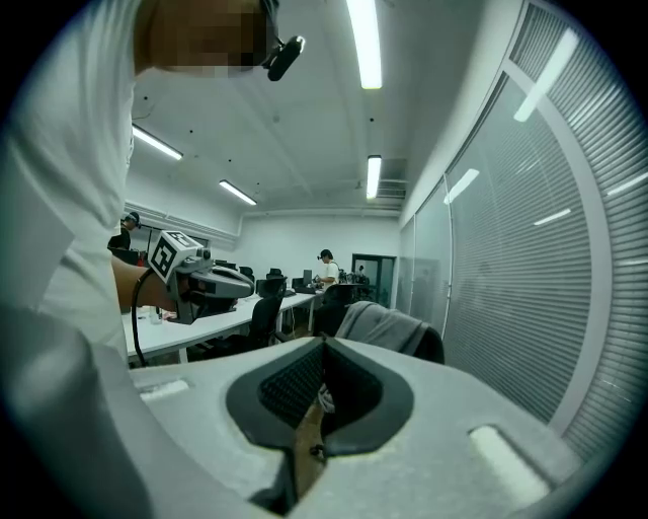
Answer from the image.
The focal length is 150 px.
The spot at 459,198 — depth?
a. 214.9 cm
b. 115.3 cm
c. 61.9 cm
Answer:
b
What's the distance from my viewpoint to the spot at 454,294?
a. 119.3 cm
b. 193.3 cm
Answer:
a
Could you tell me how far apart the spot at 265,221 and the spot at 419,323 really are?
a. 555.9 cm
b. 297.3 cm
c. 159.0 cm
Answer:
a
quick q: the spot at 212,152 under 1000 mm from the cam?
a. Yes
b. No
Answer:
b
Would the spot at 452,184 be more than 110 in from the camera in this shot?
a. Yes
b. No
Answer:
b
